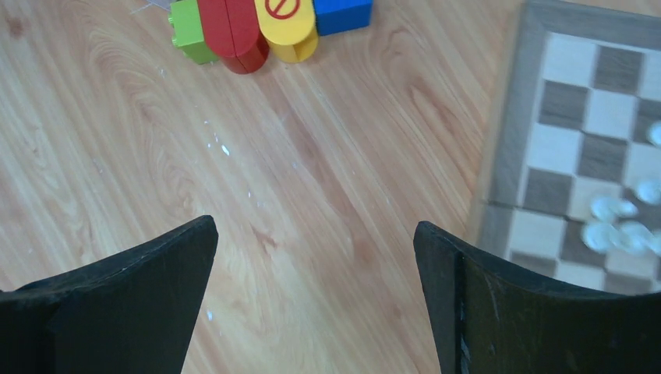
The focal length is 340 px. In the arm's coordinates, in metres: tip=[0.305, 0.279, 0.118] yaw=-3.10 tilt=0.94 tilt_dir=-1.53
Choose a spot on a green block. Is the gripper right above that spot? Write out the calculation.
Green block: pixel (189, 35)
Where the gripper would land: (321, 218)
Offset right in the picture: about -0.090 m
Offset up in the picture: about 0.126 m
Picture right, in the arm's axes = (cos(yaw), sin(yaw)) = (cos(-3.10), sin(-3.10)) = (-0.999, -0.042)
Picture up, in the arm's axes = (-sin(yaw), cos(yaw)) = (0.042, -0.999)
Move = offset right * picture right + offset up * picture up = -0.090 * (-0.999, -0.042) + 0.126 * (0.042, -0.999) = (0.095, -0.122) m
Target = tip + move = (0.305, 0.279) + (0.095, -0.122) = (0.400, 0.157) m
Length of the move = sqrt(0.095^2 + (-0.122)^2) = 0.155 m
Lined up (within 0.02 m)? 0.155 >= 0.02, so no
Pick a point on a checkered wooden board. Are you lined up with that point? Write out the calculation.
Checkered wooden board: pixel (591, 153)
Where the gripper would land: (321, 218)
Offset right in the picture: about 0.180 m
Offset up in the picture: about 0.042 m
Picture right, in the arm's axes = (cos(yaw), sin(yaw)) = (cos(-3.10), sin(-3.10)) = (-0.999, -0.042)
Picture up, in the arm's axes = (-sin(yaw), cos(yaw)) = (0.042, -0.999)
Move = offset right * picture right + offset up * picture up = 0.180 * (-0.999, -0.042) + 0.042 * (0.042, -0.999) = (-0.178, -0.050) m
Target = tip + move = (0.305, 0.279) + (-0.178, -0.050) = (0.127, 0.229) m
Length of the move = sqrt((-0.178)^2 + (-0.050)^2) = 0.185 m
Lined up (within 0.02 m)? 0.185 >= 0.02, so no
